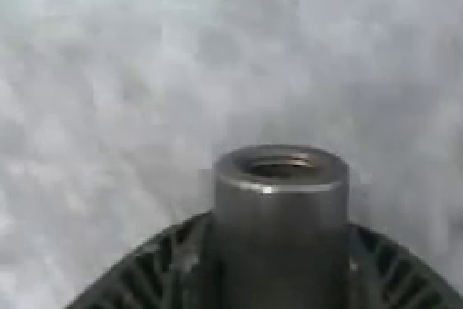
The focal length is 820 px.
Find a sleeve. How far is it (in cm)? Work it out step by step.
Location: (280, 293)
Edges: (219, 284), (352, 282)
Span in the image = sqrt((352 - 219)^2 + (284 - 282)^2) = 133 px
Actual span ≈ 1.9 cm
Depth = focal length * actual span / span in the image = 820 * 1.9 / 133 = 11.7 cm
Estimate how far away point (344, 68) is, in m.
0.128
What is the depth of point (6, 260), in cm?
12.4
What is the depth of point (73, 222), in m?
0.125
